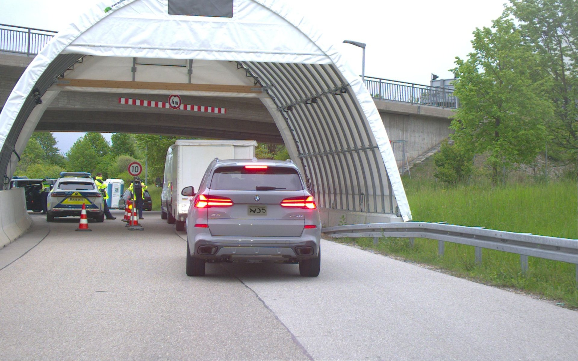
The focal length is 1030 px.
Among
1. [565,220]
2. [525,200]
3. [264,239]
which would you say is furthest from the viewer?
[525,200]

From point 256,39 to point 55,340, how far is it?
16987 mm

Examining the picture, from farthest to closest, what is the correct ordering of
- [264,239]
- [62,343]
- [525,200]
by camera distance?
[525,200] > [264,239] > [62,343]

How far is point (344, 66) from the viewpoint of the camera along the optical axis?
2730 cm

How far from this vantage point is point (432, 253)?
20485mm

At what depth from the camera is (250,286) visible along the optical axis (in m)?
13.9

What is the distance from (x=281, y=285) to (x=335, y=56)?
41.7 feet

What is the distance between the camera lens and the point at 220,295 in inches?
499

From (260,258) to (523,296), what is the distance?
3.69 metres

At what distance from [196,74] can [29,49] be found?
487 inches

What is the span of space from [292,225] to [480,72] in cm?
2259

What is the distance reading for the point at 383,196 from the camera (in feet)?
92.9

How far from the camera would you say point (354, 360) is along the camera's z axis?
8343 mm

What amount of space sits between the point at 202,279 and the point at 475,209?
32.2 ft

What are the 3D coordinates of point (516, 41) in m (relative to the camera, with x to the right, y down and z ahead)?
(7.97, -4.68, 35.88)

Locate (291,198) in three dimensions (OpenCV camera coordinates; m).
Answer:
(0.07, 0.29, 14.39)

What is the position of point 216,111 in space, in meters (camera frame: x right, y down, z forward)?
(-3.39, -3.15, 49.74)

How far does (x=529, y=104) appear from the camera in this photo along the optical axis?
117 ft

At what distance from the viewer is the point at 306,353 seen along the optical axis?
866 cm

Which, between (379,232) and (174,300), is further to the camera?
(379,232)

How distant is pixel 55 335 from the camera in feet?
31.4

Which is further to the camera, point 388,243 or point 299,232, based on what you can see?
point 388,243

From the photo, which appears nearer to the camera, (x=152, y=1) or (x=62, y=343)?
(x=62, y=343)
